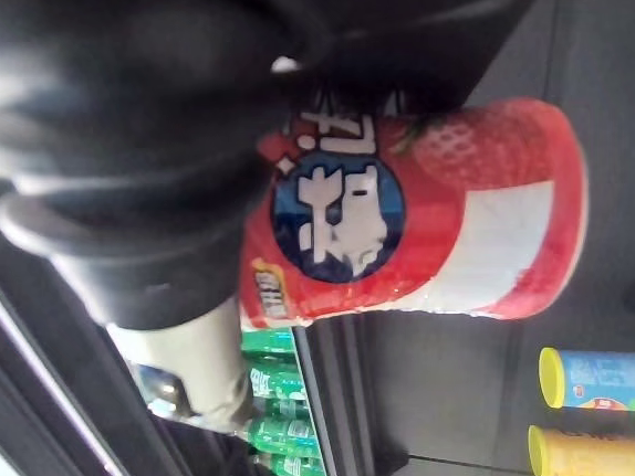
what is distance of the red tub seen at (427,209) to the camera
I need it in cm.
7.7 cm
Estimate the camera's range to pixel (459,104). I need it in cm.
9.2 cm
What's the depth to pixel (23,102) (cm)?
4.0 cm
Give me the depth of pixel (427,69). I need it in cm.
7.6 cm
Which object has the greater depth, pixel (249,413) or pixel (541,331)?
Pixel (541,331)
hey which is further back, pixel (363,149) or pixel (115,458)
Pixel (115,458)
